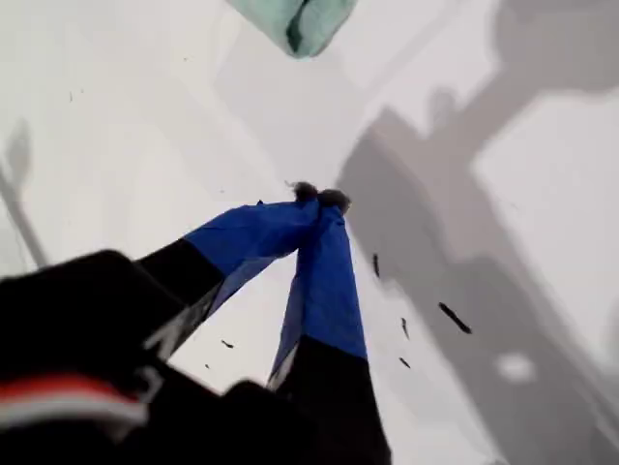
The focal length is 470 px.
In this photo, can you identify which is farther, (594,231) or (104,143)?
(104,143)

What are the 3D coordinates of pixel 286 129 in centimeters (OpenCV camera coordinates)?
(-1.0, -5.3, 24.2)

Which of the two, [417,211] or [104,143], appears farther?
[104,143]

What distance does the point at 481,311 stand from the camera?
19.8 cm

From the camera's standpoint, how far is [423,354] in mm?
219

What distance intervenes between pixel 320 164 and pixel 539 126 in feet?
0.326

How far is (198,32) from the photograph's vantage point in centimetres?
26.8

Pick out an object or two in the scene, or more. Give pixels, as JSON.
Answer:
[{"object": "t-shirt", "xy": [294, 18]}]

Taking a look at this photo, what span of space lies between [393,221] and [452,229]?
0.027m

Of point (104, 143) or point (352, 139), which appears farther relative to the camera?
point (104, 143)

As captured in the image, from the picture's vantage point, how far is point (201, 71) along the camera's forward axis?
27.3 centimetres

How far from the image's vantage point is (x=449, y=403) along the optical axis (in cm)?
21.5

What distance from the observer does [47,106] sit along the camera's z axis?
1.310 ft

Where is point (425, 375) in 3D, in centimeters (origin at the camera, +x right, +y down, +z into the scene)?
(5.5, 6.6, 22.0)

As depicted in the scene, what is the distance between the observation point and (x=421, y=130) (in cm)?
19.9

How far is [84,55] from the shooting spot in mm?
348

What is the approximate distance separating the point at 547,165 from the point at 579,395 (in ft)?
0.284

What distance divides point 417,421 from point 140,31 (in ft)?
0.910
